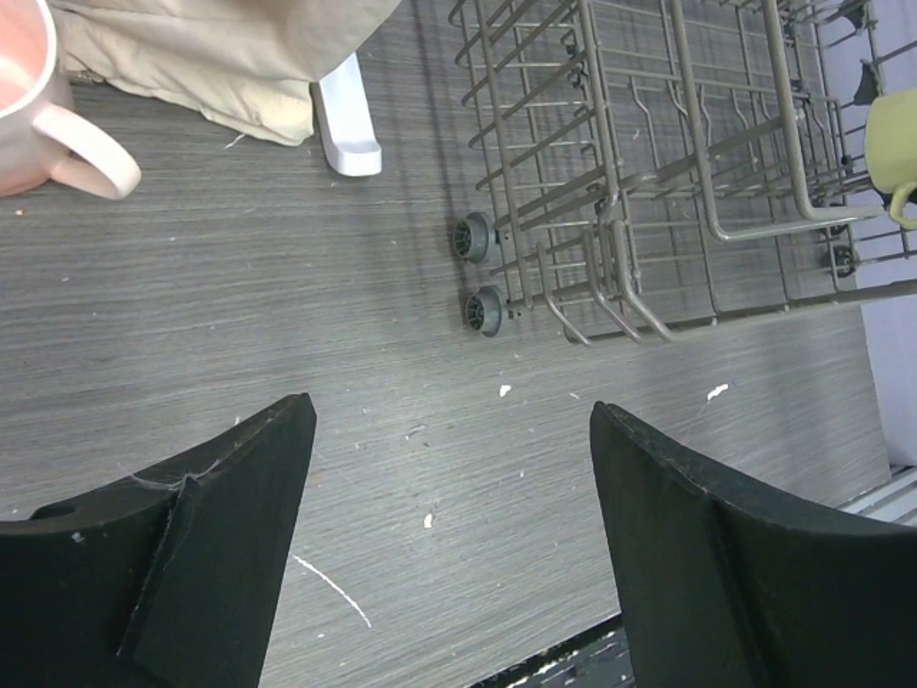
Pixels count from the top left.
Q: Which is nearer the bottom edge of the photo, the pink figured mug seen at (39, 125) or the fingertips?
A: the fingertips
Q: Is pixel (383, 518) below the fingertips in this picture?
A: yes
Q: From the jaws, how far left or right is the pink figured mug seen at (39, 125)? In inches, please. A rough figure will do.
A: left 7
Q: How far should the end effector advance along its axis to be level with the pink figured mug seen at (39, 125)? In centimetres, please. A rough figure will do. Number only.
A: 13
